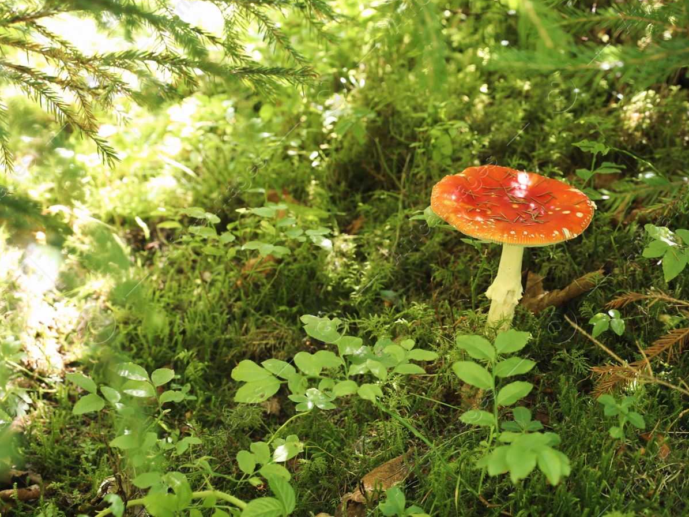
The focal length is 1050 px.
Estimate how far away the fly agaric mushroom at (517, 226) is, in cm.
84.0
